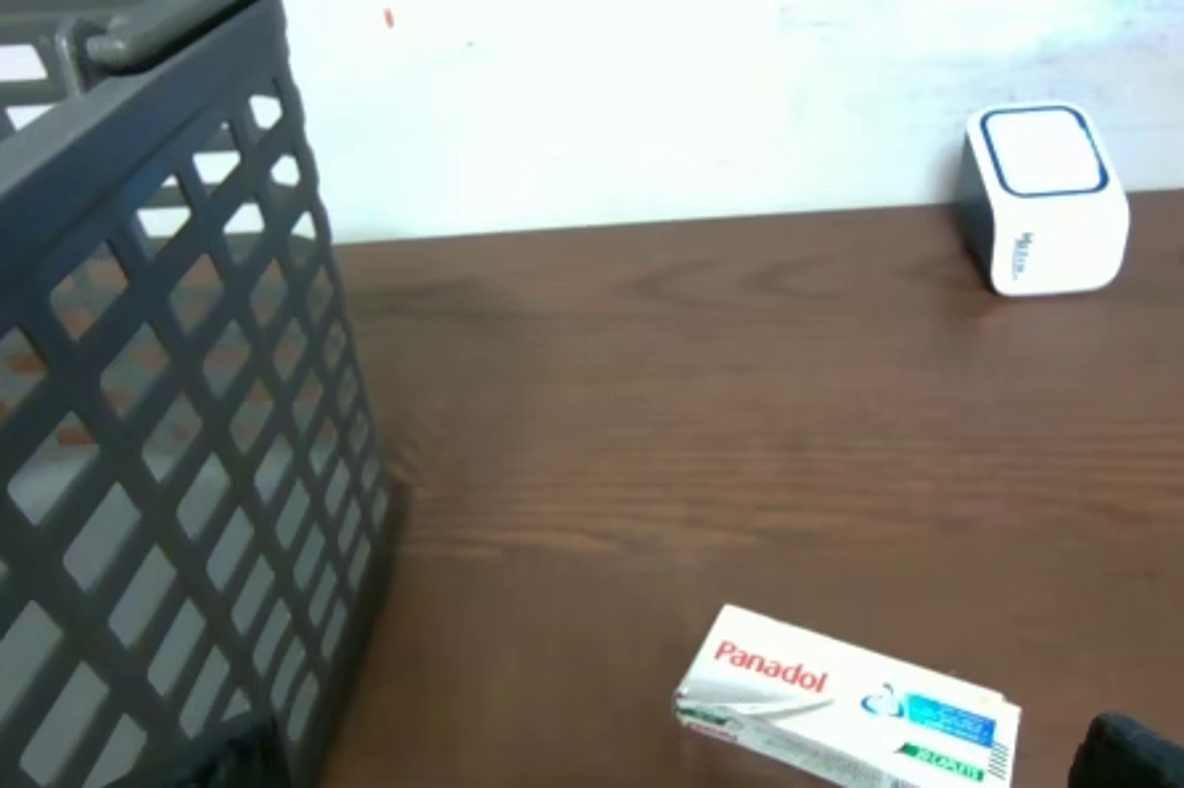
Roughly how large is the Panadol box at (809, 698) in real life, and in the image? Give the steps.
Real span ≈ 12.7 cm
Edges: (696, 656), (1010, 774)
Span in pixels = √((1010 − 696)² + (774 − 656)²) = 335 px
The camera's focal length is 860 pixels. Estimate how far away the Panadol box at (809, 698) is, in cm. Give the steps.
Distance from the camera = focal length × real span ÷ span in pixels = 860 × 12.7 ÷ 335 = 32.6 cm
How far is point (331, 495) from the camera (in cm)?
33.9
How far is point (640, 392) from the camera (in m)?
0.528
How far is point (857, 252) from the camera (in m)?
0.636
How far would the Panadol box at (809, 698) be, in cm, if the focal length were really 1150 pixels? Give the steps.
Distance from the camera = focal length × real span ÷ span in pixels = 1150 × 12.7 ÷ 335 = 43.6 cm
